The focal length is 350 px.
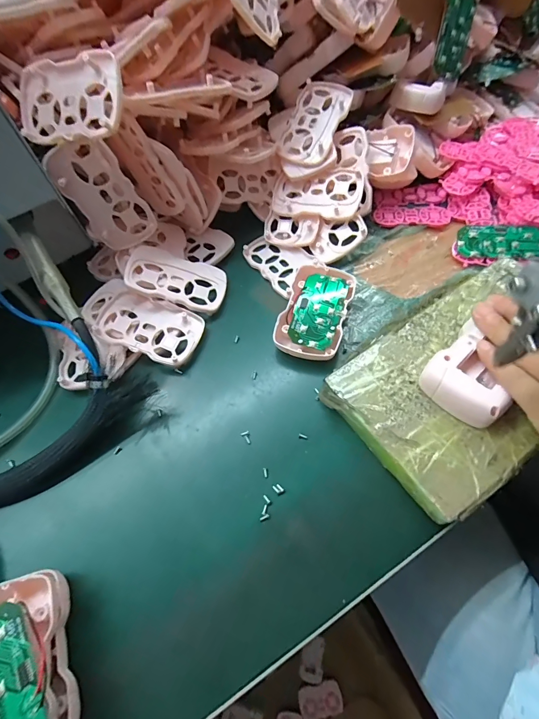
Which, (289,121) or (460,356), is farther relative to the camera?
(289,121)

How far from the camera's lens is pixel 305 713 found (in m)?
0.706

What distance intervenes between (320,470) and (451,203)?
0.319 meters

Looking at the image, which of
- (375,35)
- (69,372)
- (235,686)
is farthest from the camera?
(375,35)

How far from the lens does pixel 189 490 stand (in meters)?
0.249

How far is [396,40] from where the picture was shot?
0.362m

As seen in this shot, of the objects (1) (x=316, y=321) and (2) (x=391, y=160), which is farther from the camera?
(2) (x=391, y=160)

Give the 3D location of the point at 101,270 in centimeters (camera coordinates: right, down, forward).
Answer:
(-17.0, -9.0, 35.1)

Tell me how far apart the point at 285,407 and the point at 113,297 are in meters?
0.190

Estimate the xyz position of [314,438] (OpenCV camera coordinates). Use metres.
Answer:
(0.034, 0.059, 0.258)

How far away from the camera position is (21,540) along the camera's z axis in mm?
241

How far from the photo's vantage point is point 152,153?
0.944ft

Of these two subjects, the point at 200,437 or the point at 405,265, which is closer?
the point at 200,437

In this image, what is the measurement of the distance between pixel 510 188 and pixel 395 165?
4.77 inches

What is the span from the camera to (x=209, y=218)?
1.160 feet

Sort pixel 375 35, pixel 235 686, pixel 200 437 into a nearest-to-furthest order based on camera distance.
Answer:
pixel 235 686 → pixel 200 437 → pixel 375 35

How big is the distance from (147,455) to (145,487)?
2.3 cm

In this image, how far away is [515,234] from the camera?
33.2 centimetres

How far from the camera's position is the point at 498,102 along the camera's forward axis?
1.353 feet

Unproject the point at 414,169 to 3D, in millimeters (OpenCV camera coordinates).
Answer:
(159, -208, 380)

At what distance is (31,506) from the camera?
9.97 inches

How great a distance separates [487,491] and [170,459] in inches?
8.37

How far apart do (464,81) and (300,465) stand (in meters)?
0.484
